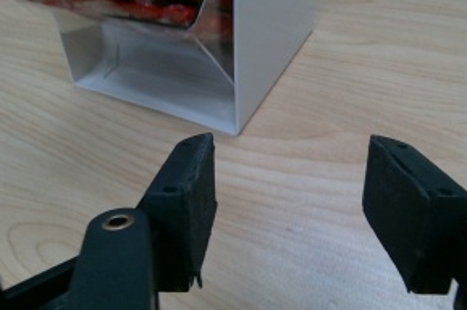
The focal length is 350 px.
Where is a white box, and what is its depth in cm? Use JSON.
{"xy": [170, 71], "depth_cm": 25.2}
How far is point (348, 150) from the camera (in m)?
0.20
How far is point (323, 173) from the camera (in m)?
0.19
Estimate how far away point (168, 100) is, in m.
0.23
